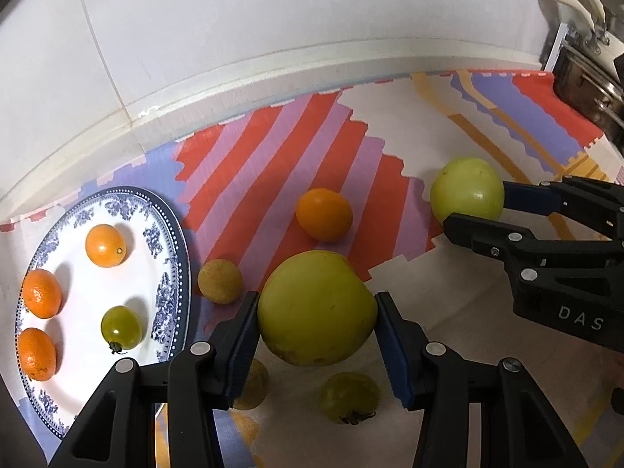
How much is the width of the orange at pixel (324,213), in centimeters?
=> Roughly 3.4 cm.
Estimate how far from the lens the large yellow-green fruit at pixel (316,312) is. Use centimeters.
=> I'd estimate 9.0 cm.
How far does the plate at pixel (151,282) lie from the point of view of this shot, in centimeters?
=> The camera is 15.1 cm from the plate at pixel (151,282).
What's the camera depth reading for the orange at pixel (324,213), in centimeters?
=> Its depth is about 15.6 cm.
